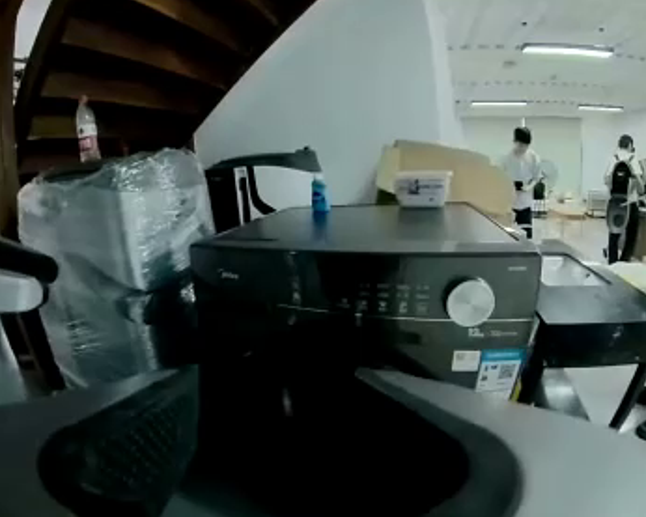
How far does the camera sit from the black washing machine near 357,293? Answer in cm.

41.7

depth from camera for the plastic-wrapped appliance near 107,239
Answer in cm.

64.4

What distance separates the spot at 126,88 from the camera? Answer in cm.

114.6

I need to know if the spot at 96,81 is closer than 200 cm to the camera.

Yes

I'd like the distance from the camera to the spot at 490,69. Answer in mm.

3769

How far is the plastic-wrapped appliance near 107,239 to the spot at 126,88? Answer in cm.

113.1

